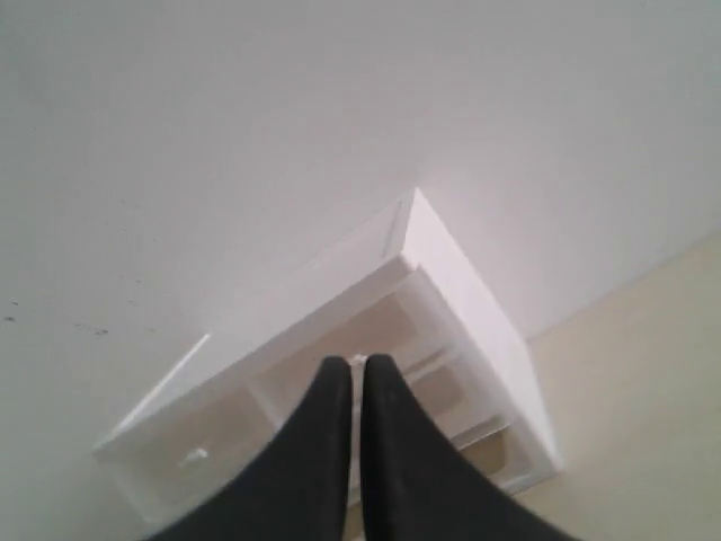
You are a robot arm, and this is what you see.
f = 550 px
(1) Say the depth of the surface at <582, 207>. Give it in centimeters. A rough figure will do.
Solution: Approximately 63cm
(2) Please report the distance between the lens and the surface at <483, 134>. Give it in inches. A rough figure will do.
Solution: Approximately 25in
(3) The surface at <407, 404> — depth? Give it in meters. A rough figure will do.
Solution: Approximately 0.09m
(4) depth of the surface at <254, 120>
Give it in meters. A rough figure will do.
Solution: Approximately 0.65m
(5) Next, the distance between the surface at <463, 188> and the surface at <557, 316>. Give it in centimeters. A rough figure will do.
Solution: Approximately 19cm
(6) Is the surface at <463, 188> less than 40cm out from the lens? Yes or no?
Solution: No
